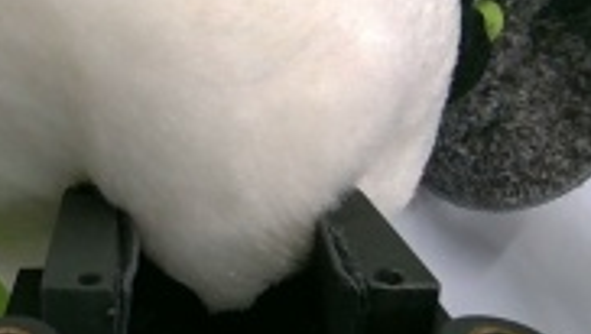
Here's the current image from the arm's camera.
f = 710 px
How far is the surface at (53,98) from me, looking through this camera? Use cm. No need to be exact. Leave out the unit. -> 8
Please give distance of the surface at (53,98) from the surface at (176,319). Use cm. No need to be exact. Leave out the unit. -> 3
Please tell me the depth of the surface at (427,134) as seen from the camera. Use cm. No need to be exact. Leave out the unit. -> 12
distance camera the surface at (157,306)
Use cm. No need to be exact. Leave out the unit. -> 9
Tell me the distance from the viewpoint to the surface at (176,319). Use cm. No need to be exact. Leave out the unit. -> 9
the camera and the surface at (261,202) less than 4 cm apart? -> nope
